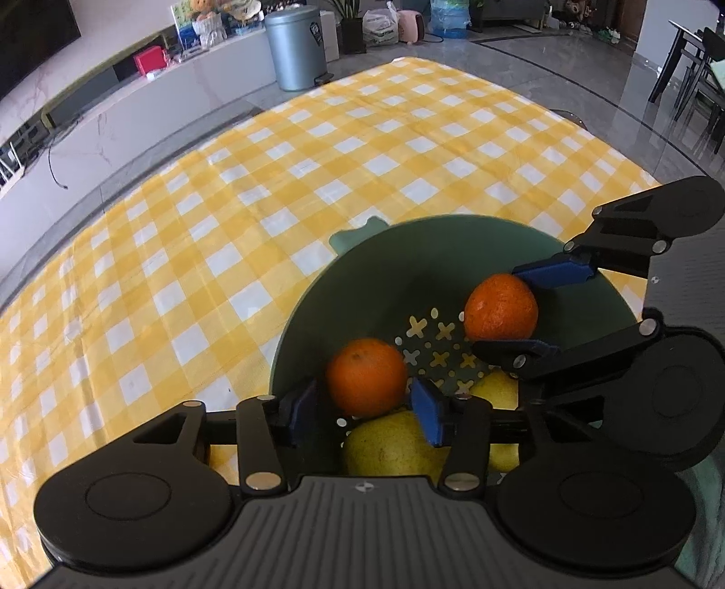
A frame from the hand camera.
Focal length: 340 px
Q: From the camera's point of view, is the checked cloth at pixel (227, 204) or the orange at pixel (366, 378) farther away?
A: The checked cloth is further.
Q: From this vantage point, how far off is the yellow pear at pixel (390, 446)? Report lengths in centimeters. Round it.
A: The depth is 14 centimeters.
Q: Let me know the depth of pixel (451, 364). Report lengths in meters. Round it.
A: Roughly 0.22 meters.
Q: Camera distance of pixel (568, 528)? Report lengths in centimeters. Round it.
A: It's 4 centimeters away.
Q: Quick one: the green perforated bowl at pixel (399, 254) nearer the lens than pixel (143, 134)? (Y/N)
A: Y
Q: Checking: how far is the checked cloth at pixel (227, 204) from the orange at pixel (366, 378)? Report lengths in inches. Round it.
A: Estimated: 11 inches.
